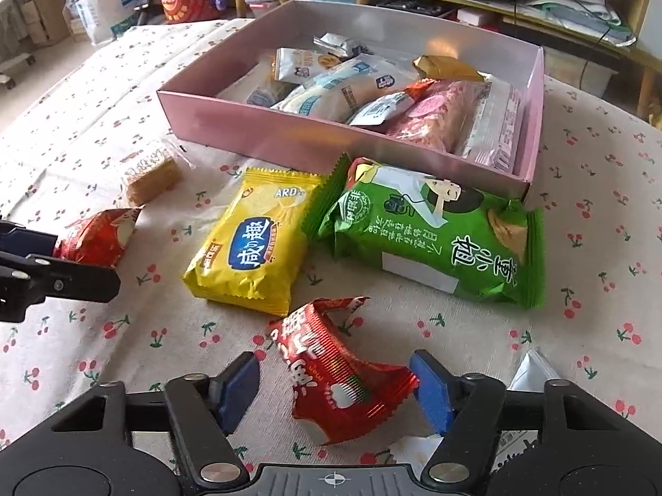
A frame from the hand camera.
[request] Turn the photo upside down with a half-turn. Is the yellow packet at (257,249) then to the right or left of the green packet at (440,233)?
[reply] right
[request] Slicing the image top to bottom at a point between the green packet at (440,233) and the yellow packet at (257,249), would the yellow packet at (257,249) be in the right or left half?
[reply] left
